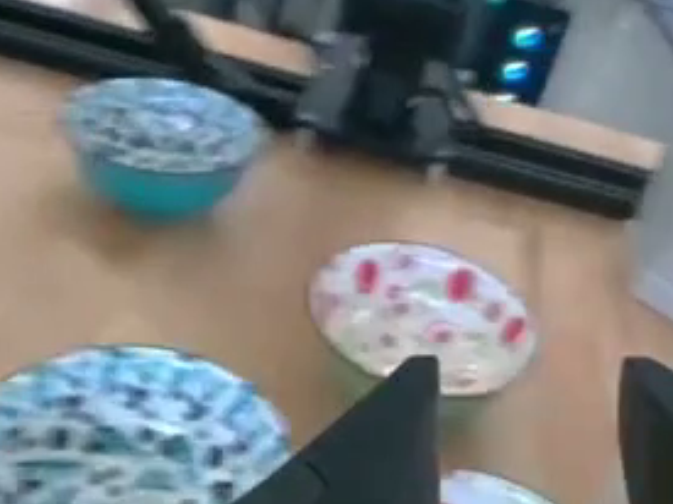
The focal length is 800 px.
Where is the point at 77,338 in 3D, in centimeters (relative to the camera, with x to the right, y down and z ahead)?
(-13.8, 4.7, 45.1)

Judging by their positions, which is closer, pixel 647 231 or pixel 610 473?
pixel 610 473

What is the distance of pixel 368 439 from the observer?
0.078 m

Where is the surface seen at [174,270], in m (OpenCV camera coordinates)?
(-0.100, 0.012, 0.523)

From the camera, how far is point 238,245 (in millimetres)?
559

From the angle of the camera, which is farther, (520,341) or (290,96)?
(290,96)

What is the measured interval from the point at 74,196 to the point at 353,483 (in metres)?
0.530

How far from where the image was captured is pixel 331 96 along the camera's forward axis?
0.673 m

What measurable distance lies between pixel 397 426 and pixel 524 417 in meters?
0.411

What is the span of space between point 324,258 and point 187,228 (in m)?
0.094

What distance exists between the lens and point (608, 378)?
0.518 m

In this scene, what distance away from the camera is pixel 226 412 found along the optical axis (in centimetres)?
36.3

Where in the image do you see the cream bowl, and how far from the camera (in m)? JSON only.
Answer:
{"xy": [427, 311], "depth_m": 0.502}

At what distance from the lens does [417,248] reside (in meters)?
0.503

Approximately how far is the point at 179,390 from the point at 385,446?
1.000 feet

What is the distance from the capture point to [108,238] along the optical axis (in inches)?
21.14

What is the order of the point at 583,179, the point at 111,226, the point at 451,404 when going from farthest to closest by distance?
the point at 583,179 > the point at 111,226 > the point at 451,404

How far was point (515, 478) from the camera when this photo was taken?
16.72 inches
